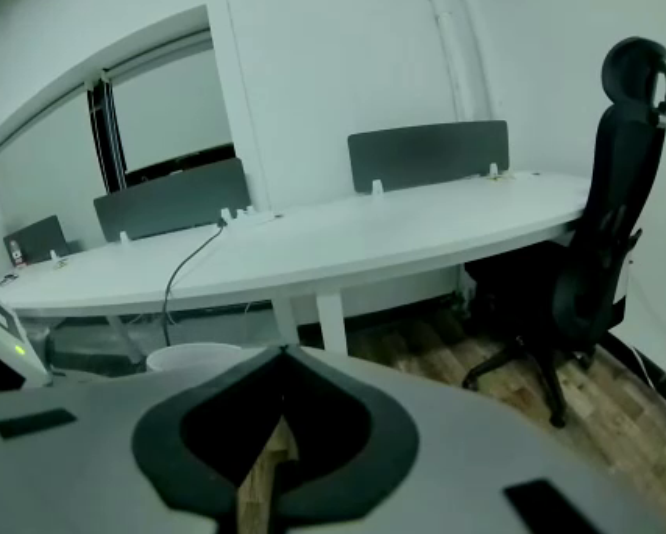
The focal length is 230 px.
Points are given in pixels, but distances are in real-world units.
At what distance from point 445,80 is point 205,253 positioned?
1260mm

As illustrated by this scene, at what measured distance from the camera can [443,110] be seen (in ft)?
3.107

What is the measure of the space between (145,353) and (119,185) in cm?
103.4

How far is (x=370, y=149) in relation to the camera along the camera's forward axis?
85.6 cm

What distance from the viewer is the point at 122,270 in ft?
1.688

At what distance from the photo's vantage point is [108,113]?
745mm

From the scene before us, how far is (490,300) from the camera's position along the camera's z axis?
1.326 metres

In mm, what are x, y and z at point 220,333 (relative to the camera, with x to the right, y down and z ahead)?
(-661, 418, 1318)

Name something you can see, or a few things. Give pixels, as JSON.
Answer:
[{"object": "black office chair", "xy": [588, 242]}]

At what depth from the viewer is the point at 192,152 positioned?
964 mm

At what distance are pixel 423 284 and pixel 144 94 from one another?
1.833 m

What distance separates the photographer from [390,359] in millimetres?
1131

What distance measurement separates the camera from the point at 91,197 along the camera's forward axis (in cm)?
88.4

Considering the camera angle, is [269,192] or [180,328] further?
[180,328]

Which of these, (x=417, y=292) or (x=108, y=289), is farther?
(x=417, y=292)

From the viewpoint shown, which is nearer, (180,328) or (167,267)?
(167,267)

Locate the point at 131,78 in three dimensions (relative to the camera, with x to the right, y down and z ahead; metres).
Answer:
(-1.025, -0.976, 0.720)

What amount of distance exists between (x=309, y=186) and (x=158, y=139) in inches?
33.36
